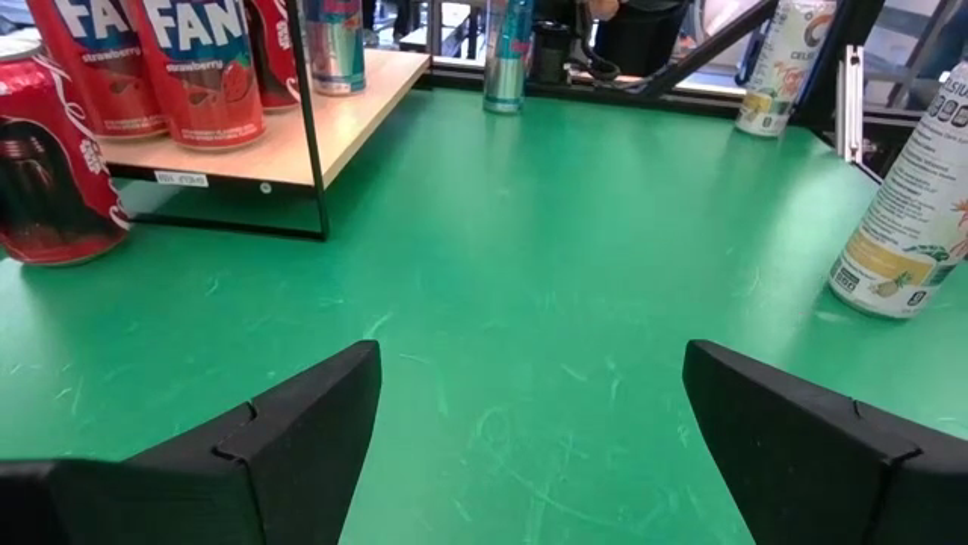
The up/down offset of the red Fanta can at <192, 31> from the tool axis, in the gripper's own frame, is 0.096m up.
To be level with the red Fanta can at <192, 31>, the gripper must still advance 0.238m.
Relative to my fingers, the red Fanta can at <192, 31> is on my left.
